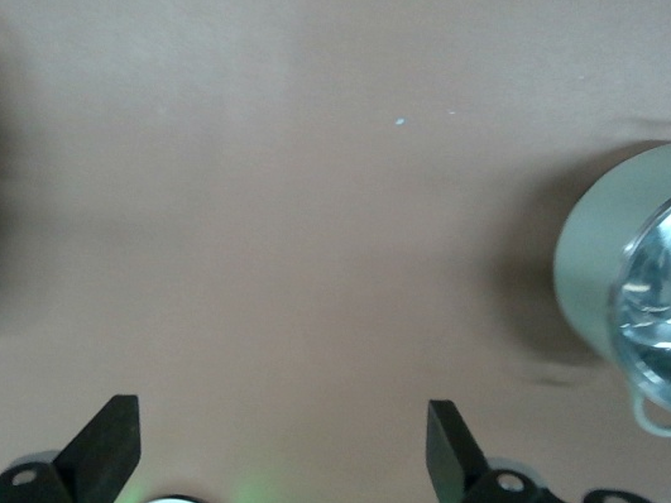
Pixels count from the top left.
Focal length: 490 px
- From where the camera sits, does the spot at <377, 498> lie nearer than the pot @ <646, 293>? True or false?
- False
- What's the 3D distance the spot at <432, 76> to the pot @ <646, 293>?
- 31.8 centimetres
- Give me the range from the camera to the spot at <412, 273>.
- 57.3 centimetres
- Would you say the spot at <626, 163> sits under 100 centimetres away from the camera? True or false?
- True
